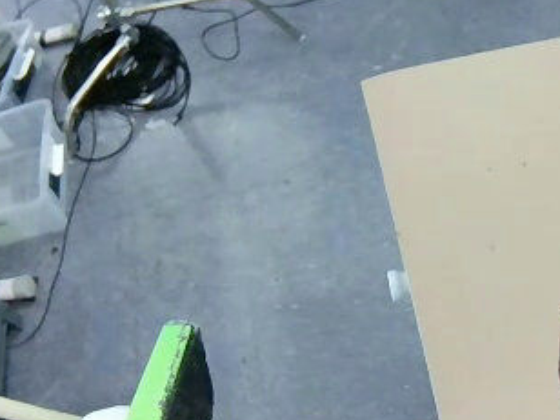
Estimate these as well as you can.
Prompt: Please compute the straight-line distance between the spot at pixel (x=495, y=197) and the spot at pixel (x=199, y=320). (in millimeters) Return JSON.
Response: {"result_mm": 1099}

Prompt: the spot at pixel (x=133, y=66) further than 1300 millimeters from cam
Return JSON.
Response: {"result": true}

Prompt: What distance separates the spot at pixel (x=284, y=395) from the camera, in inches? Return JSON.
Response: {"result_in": 55.7}

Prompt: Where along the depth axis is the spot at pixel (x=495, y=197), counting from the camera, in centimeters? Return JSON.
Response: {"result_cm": 56.2}

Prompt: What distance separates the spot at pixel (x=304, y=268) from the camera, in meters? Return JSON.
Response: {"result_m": 1.555}

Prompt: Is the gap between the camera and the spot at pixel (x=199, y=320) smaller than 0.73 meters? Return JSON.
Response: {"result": false}

